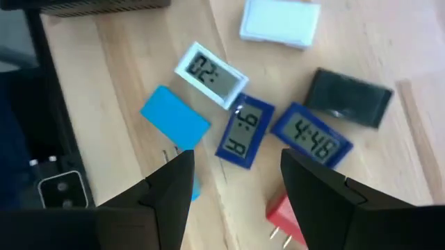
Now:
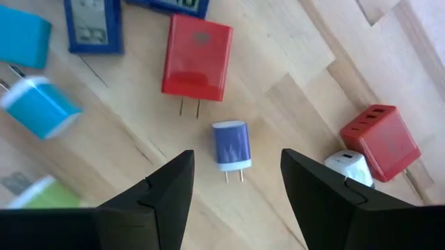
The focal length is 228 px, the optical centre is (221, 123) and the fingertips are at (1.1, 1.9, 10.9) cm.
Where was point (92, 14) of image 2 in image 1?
[243, 133]
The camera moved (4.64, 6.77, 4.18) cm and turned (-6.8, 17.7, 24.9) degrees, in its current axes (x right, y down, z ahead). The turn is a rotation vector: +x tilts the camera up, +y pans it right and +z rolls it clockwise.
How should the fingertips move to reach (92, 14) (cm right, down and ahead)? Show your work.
Same point in image 1: (243, 133)
Lens distortion: small
Corrected for the turn = (243, 133) rotated by (6.8, -17.7, -24.9) degrees = (170, 111)
Parallax in y = 111 - 14 = 97 px
Pixels from centre = 111 - 123 = -12 px
Depth = (focal length * move down - pixels from centre * move ahead) / parallax = (228 * 6.77 - (-12) * 4.18) / 97 = (1543.56 - (-50.16)) / 97 = 1593.72 / 97 = 16.4 cm
Right of the camera: about -9.4 cm
Down from the camera: about -8.0 cm
Offset = (right, down, depth) - fingertips = (-9.4, -8.0, 16.4) - (1.1, 1.9, 10.9) = (-10.5, -9.9, 5.5) cm
Is that point where the fingertips would close? no
